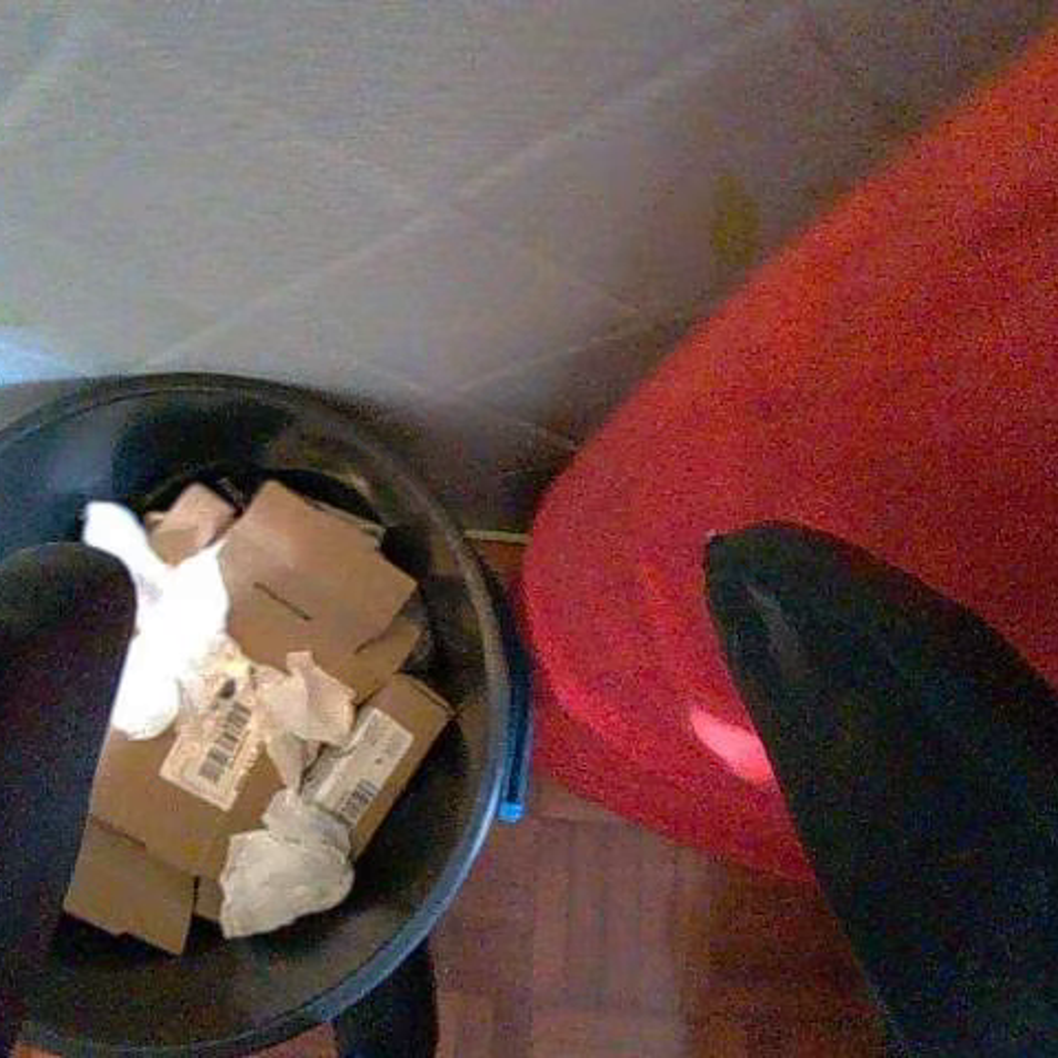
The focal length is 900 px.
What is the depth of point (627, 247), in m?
0.265
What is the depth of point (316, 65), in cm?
19.5
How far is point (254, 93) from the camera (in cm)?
20.6
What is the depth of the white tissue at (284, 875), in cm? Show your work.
True size ≈ 6.1 cm
Endpoints: (278, 792), (288, 922)
Apparent size = √((288 − 278)² + (922 − 792)²) = 130 px
Distance from the camera = focal length × true size / apparent size = 900 × 6.1 / 130 = 42.2 cm
